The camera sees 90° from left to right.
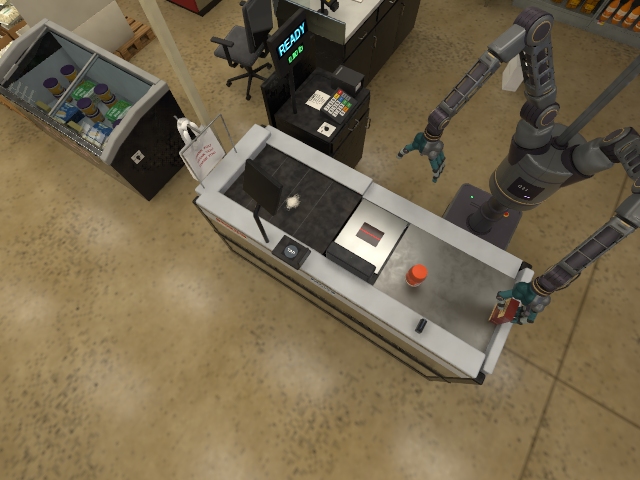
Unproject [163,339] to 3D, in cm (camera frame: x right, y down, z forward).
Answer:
(-126.6, 80.5, 257.9)

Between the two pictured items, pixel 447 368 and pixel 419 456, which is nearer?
pixel 447 368

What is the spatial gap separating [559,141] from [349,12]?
2.00 metres

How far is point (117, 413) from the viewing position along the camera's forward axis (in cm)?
238.2

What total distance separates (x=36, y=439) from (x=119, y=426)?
0.60 meters

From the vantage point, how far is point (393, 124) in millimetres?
3365

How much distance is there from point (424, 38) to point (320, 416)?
13.850 ft

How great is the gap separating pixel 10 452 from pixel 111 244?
5.398 ft

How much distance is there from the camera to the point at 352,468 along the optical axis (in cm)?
221.9

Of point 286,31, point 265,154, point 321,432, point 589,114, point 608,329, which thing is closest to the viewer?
point 589,114

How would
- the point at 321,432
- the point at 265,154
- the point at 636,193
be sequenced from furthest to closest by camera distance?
1. the point at 321,432
2. the point at 265,154
3. the point at 636,193

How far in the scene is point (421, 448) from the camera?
2255mm

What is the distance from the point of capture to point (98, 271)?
281.3cm

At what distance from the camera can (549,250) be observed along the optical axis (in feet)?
9.17

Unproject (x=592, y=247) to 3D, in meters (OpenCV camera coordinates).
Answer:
(1.044, 0.029, 1.221)

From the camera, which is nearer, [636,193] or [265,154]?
[636,193]

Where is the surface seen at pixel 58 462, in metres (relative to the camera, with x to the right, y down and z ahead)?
(-1.863, 1.585, 2.271)

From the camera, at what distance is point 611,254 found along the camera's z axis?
109.00 inches

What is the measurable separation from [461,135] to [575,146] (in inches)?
68.29

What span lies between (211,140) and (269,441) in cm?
210.8

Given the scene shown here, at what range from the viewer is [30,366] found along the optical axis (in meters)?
2.52

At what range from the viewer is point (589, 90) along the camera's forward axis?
3.48m

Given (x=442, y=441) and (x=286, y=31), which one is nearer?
(x=286, y=31)
